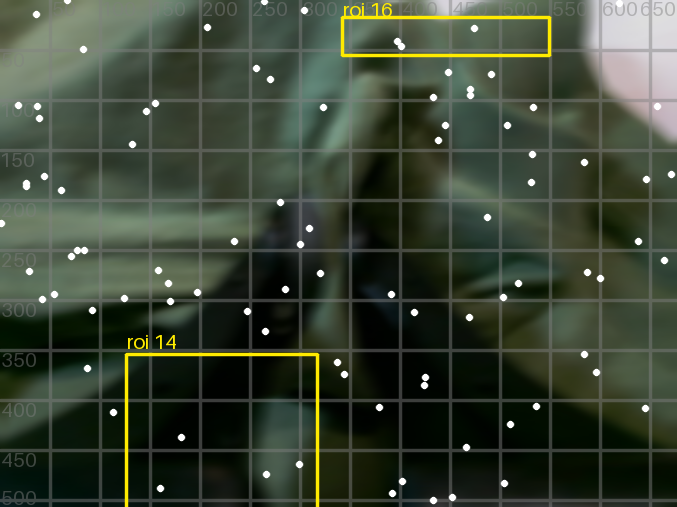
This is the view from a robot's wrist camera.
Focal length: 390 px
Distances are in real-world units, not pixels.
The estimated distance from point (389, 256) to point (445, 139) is 47 millimetres.
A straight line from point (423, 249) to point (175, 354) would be 75 millimetres long.
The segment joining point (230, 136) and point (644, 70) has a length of 150 millimetres.
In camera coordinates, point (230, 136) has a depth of 117 millimetres.
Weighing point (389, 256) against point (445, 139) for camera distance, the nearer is point (389, 256).
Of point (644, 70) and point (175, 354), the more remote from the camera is point (644, 70).
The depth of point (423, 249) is 116 millimetres.
